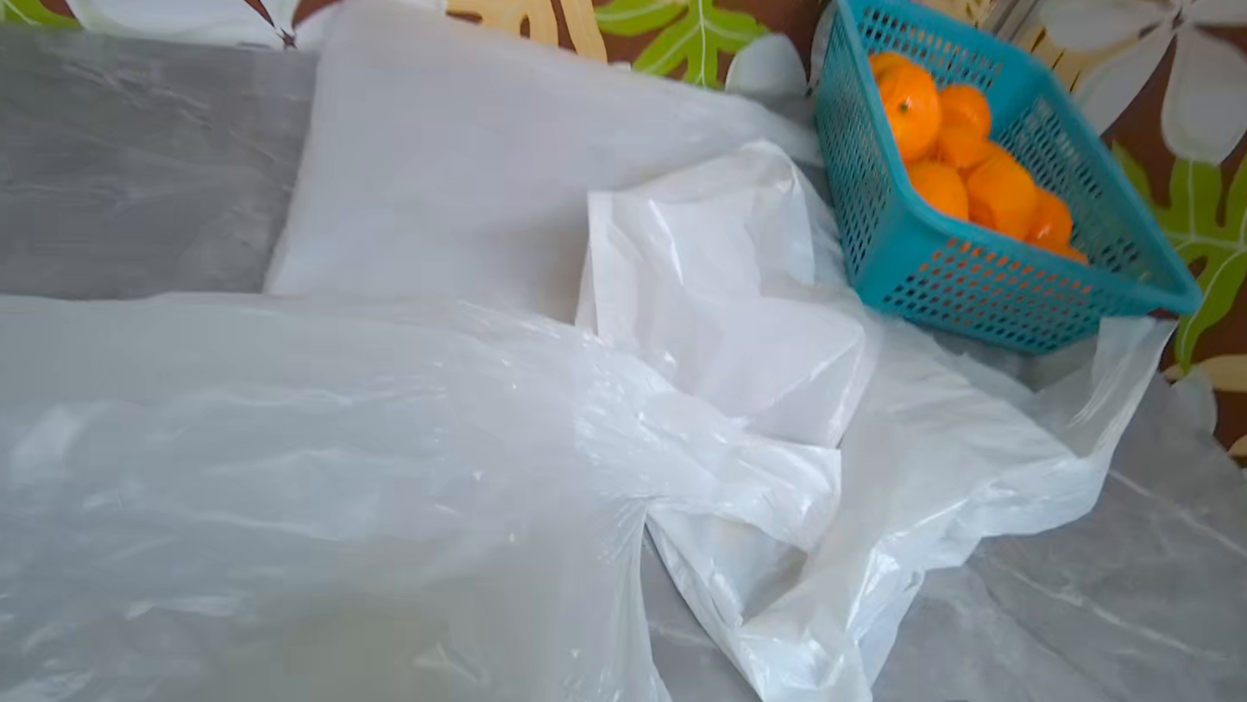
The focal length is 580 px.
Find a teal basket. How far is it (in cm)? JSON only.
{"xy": [935, 270], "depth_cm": 40.2}
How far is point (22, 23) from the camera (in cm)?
35.4
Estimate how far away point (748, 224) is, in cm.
31.6
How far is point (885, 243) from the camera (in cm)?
39.4
